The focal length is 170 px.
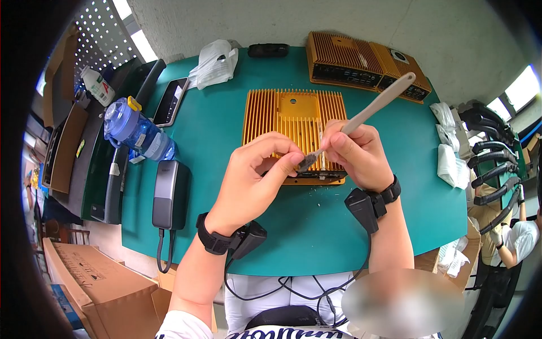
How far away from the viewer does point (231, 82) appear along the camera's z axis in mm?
379

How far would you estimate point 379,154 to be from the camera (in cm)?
19.6

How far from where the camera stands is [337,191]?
1.038 ft

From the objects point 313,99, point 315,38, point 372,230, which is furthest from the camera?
point 315,38

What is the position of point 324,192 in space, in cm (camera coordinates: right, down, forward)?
(6.7, 3.0, 31.7)

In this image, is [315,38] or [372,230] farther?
[315,38]

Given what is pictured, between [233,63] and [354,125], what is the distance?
36.1 centimetres

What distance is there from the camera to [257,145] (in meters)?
0.183

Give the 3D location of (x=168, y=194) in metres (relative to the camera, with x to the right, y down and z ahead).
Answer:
(-0.215, 0.033, 0.259)

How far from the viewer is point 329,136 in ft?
0.573

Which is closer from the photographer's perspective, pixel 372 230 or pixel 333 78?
pixel 372 230

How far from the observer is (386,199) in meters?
0.217

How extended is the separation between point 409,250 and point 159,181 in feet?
1.550

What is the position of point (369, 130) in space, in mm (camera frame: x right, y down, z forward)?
(99, -56, 190)

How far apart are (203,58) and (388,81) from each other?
1.640 ft

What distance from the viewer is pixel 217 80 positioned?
1.140 feet

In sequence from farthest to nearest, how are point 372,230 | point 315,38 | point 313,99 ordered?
point 315,38 → point 313,99 → point 372,230

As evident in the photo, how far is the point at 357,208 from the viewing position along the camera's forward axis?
8.29 inches

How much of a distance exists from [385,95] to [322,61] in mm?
257

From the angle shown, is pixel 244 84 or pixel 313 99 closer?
pixel 313 99

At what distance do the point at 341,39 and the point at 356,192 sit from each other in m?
0.441

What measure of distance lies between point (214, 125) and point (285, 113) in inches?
6.56

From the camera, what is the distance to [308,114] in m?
0.293
